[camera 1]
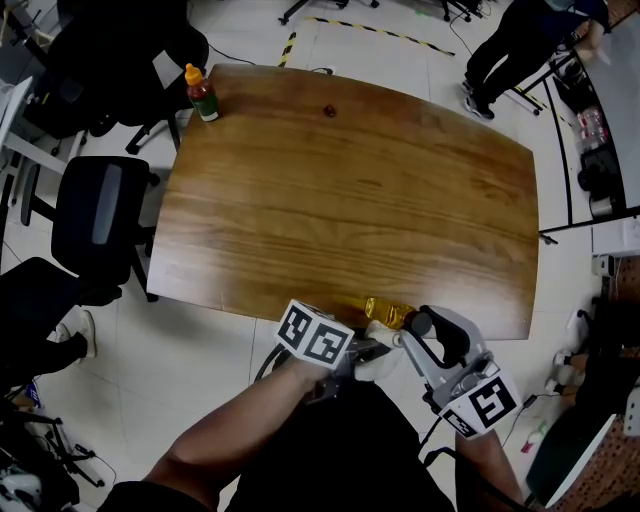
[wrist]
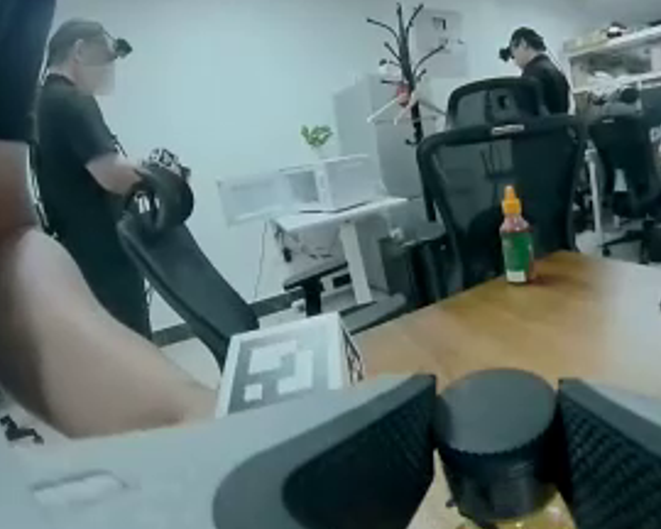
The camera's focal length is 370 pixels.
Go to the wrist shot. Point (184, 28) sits 251 cm from the camera.
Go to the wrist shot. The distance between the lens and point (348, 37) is 269 cm.
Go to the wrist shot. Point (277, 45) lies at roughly 264 cm from the camera.
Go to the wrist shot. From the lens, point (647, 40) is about 221 cm away.
